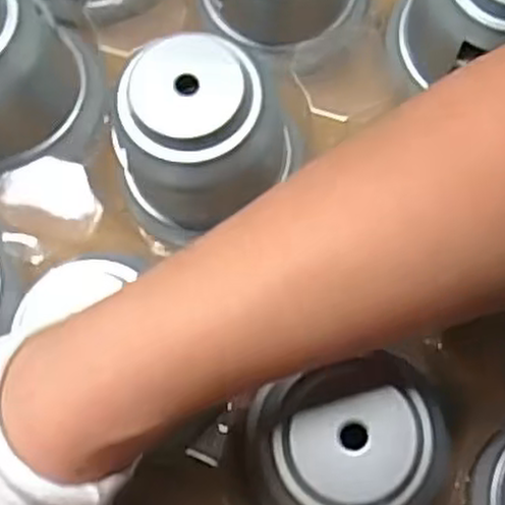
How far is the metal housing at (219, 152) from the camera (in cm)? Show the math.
Opposite edges: (147, 44), (239, 209)
Real span ≈ 8.4 cm
Apparent span = √((239 − 147)² + (209 − 44)²) = 189 px
Focal length ≈ 780 px
Depth = focal length × real span ÷ apparent span = 780 × 8.4 ÷ 189 = 34.7 cm
